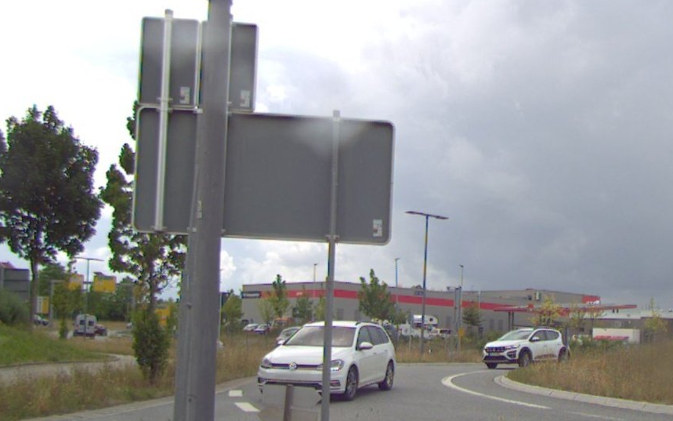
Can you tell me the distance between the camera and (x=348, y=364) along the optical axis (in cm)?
1437

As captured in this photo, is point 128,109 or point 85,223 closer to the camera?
point 128,109

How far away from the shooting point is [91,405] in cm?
1186

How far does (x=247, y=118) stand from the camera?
5910mm

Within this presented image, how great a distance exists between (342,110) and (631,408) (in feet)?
27.0

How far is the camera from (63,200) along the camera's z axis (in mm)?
27590

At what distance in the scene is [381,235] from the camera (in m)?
5.95

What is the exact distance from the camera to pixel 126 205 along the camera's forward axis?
5843 millimetres

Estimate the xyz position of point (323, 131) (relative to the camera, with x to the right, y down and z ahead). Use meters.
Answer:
(-0.09, -0.55, 5.88)

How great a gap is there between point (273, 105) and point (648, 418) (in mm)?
7520

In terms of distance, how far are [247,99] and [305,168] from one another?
2.04 feet

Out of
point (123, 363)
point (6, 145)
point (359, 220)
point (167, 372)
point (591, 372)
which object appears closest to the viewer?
point (167, 372)

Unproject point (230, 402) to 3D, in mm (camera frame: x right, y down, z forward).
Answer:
(-1657, 2917, 12163)

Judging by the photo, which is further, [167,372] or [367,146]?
[367,146]

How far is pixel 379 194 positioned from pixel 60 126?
84.2 ft

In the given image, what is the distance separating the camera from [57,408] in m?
11.6

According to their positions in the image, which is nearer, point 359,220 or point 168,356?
point 168,356

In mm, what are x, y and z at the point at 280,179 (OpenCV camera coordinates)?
(-399, -214, 5886)

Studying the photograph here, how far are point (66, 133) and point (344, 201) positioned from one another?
2498cm

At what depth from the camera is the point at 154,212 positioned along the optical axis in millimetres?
5799

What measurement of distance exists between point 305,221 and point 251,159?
583 mm

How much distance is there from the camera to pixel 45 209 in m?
27.6

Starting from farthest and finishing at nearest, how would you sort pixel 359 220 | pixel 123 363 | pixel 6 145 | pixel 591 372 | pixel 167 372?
pixel 6 145, pixel 123 363, pixel 591 372, pixel 359 220, pixel 167 372
